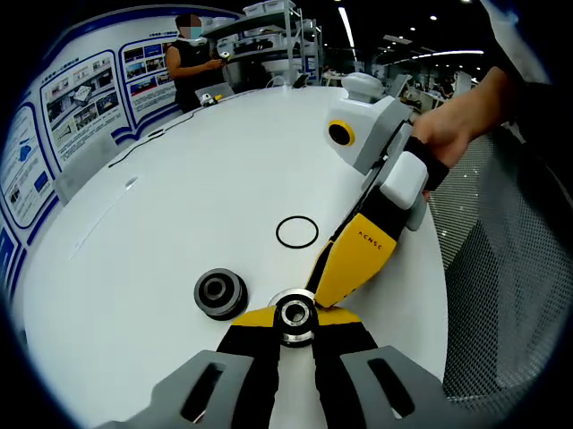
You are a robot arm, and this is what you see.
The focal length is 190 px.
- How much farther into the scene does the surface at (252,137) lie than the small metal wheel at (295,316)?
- 0.285 meters
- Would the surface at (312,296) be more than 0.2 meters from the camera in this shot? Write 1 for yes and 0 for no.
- 0
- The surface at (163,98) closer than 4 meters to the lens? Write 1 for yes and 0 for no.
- 1
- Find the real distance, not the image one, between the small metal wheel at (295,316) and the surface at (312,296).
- 0.020 meters
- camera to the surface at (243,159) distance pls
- 0.327 meters
